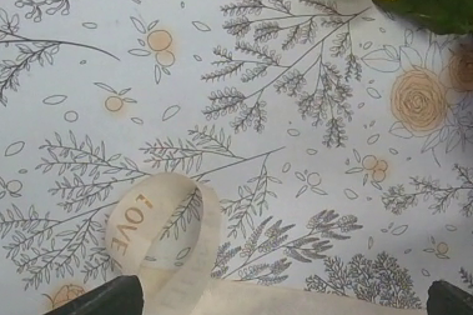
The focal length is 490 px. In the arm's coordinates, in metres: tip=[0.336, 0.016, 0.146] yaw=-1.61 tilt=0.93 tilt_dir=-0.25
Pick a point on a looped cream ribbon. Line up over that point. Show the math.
Looped cream ribbon: at (185, 294)
Going straight down, the gripper lands at: (223, 269)
Gap right in the picture ≈ -0.022 m
Gap up in the picture ≈ -0.012 m
Picture right, in the arm's axes = (cos(yaw), sin(yaw)) = (cos(-1.61), sin(-1.61)) = (-0.039, -0.999)
Picture up, in the arm's axes = (-sin(yaw), cos(yaw)) = (0.999, -0.039)
Move = gap right * picture right + gap up * picture up = -0.022 * (-0.039, -0.999) + (-0.012) * (0.999, -0.039) = (-0.011, 0.022) m
New position = tip + move = (0.336, 0.016) + (-0.011, 0.022) = (0.325, 0.038) m
Distance to move = sqrt((-0.011)^2 + 0.022^2) = 0.025 m
Already lined up (within 0.02 m)? 0.025 >= 0.02, so no
